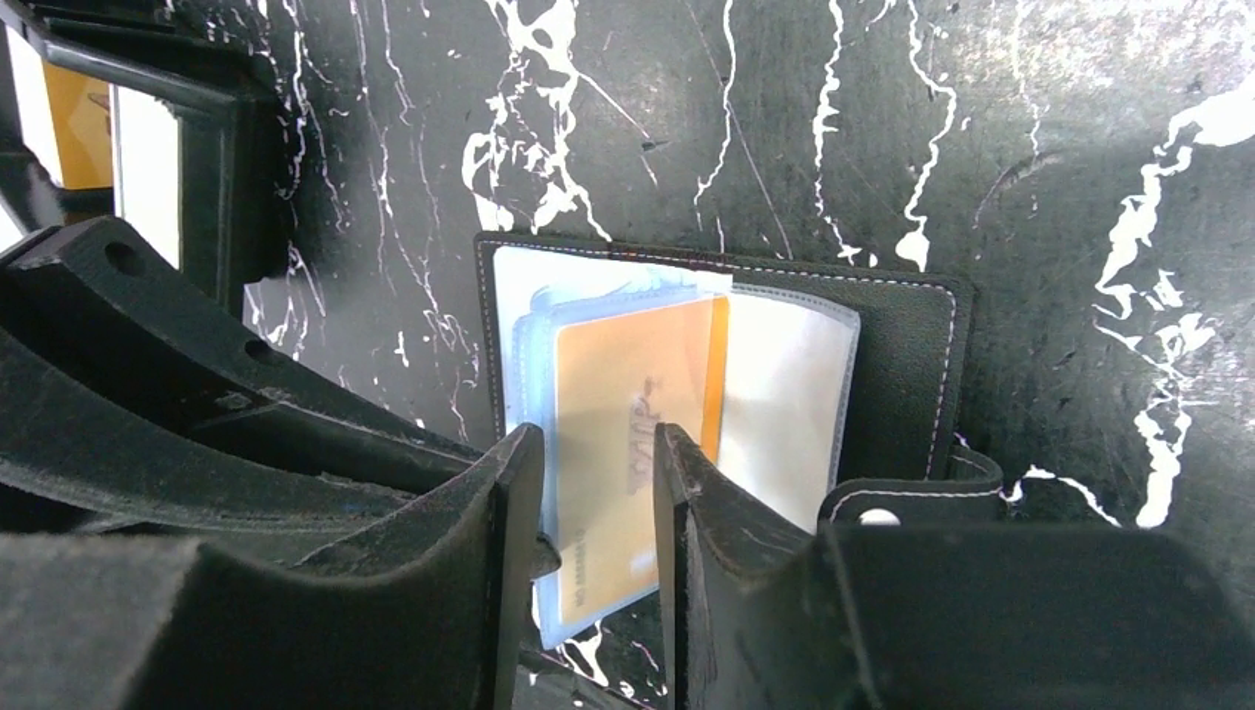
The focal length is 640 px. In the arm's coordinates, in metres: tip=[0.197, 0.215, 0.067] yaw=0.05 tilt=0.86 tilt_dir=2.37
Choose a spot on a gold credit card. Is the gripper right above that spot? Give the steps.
Gold credit card: pixel (638, 361)
Where the gripper would land: (625, 422)
Gap right in the image ≈ -0.001 m
Gap up in the image ≈ 0.014 m
Image right, in the arm's axes = (cos(yaw), sin(yaw)) = (cos(0.05), sin(0.05)) = (0.999, 0.050)
Image up, in the arm's axes = (-sin(yaw), cos(yaw)) = (-0.050, 0.999)
Move = gap right × image right + gap up × image up = -0.001 × (0.999, 0.050) + 0.014 × (-0.050, 0.999) = (-0.002, 0.014) m
Goal = tip + move = (0.197, 0.215) + (-0.002, 0.014) = (0.195, 0.229) m
Length of the move = √((-0.002)² + 0.014²) = 0.014 m
Lined up (within 0.02 m)? 0.014 < 0.02, so yes
